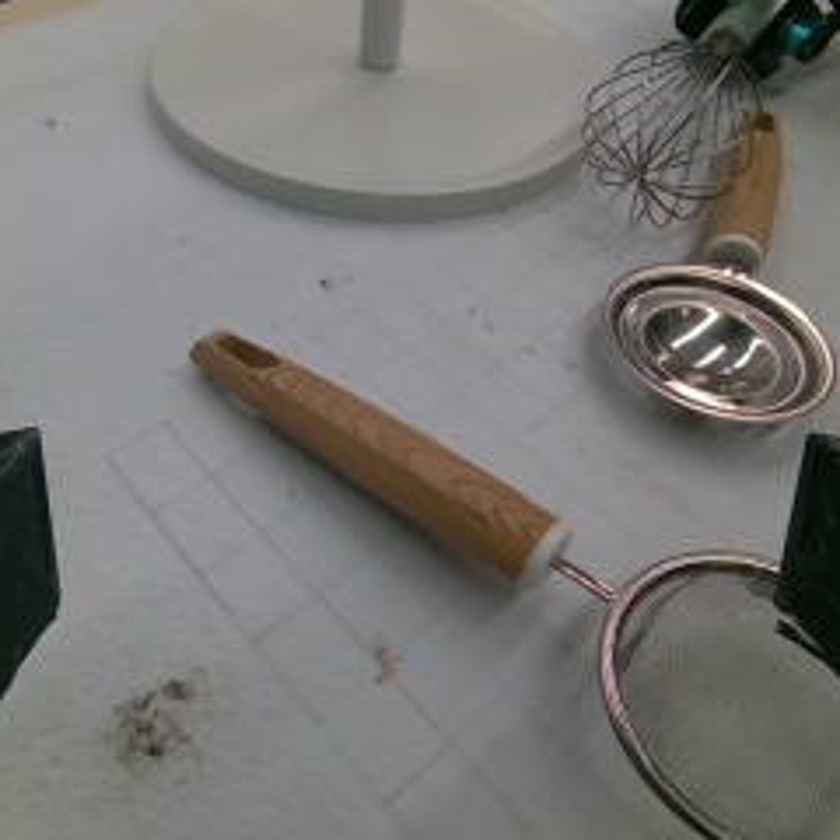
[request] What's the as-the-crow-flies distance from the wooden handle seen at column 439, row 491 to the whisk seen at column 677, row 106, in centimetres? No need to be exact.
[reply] 28 centimetres
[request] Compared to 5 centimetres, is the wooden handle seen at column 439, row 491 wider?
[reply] No
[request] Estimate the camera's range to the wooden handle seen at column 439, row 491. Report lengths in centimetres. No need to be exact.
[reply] 19 centimetres
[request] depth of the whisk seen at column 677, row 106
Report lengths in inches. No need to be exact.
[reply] 14 inches
